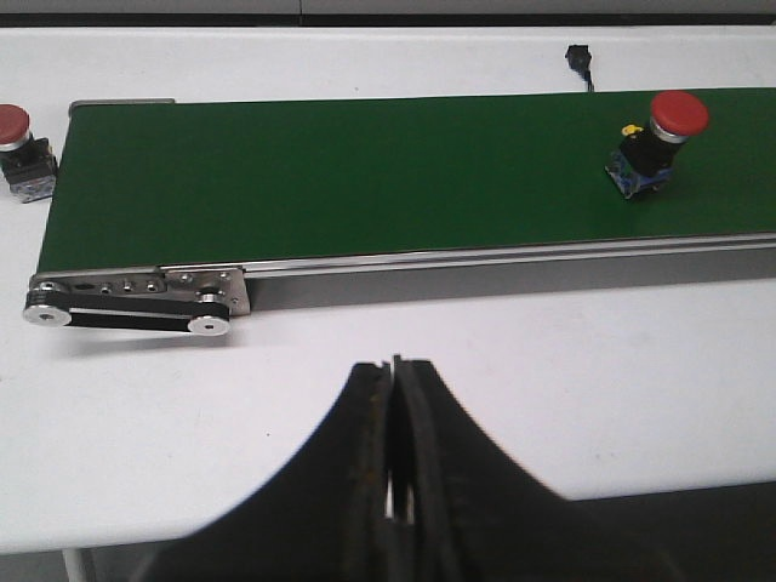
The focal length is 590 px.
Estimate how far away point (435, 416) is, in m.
0.095
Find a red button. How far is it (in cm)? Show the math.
Pixel: (680, 112)
Edges: (651, 112), (707, 112)
Size in pixels = 707 − 651 = 56 px
True size ≈ 3.6 cm
Depth = focal length × true size / size in pixels = 590 × 3.6 / 56 = 37.9 cm
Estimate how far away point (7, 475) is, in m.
0.376
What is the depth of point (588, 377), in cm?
43.8
